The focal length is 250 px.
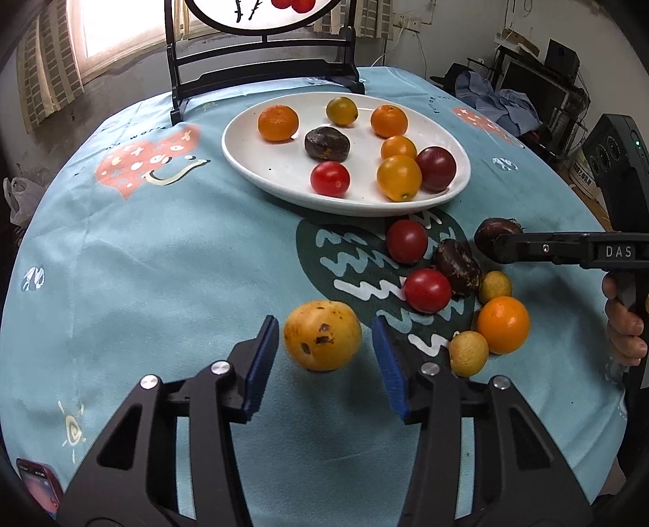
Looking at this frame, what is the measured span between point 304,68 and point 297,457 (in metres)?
0.558

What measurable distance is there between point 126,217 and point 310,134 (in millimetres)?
194

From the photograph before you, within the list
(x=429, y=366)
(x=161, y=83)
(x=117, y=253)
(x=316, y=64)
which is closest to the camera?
(x=429, y=366)

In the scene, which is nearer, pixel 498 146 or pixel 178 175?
pixel 178 175

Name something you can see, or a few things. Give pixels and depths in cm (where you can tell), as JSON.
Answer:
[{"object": "orange", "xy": [503, 324], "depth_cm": 11.4}, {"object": "spotted yellow fruit", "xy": [323, 335], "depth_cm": 10.7}, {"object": "black wooden stand", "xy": [264, 69], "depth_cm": 36.4}, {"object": "dark fruit", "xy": [458, 266], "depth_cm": 14.4}, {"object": "light blue printed cloth", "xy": [162, 284], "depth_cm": 14.6}, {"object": "white plate", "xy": [252, 162]}]

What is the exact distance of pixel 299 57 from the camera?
0.815m

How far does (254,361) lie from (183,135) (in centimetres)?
32.1

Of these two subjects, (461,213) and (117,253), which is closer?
(117,253)

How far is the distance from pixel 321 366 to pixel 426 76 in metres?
1.517

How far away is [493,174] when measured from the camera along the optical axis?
255mm

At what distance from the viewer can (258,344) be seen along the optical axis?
9.2 centimetres

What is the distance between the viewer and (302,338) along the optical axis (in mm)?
111

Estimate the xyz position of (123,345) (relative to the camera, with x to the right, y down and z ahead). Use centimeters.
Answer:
(-13.2, 5.8, 11.6)

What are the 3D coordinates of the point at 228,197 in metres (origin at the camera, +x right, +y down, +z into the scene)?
(-0.081, -0.050, 0.194)

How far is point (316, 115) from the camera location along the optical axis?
294 mm

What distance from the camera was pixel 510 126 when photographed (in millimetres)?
712

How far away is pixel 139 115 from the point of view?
0.355 meters

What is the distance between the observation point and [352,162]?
233 millimetres
